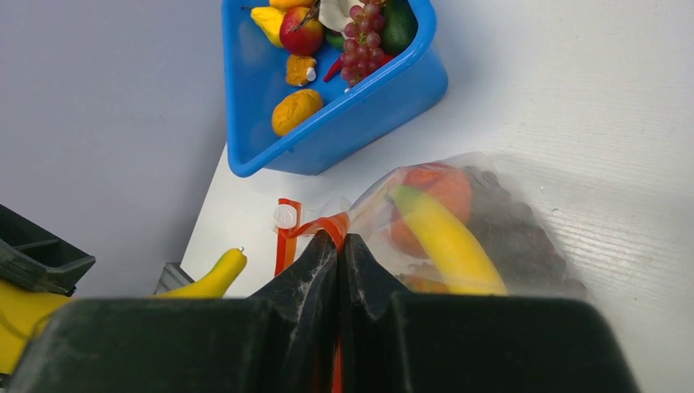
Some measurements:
Depth-wise, which is further back, pixel (178, 156) or pixel (418, 67)?

pixel (178, 156)

What distance separates pixel (418, 67) from pixel (673, 223)? (Unit: centimeters) No need to be exact. Don't use digits.

twenty-six centimetres

I want the one farther from the camera, pixel (358, 104) or pixel (673, 223).

pixel (358, 104)

distance camera pixel (661, 128)
(Unit: centimeters) No need to be exact. Don't use digits.

thirty centimetres

Need depth of pixel (540, 252) from the camera. (Unit: centimeters) No need to be exact. Don't use digits.

thirty-two centimetres

Looking at this photo, what's the depth of pixel (616, 31)? (Unit: centimeters) No need to be exact. Don't use digits.

thirty-four centimetres

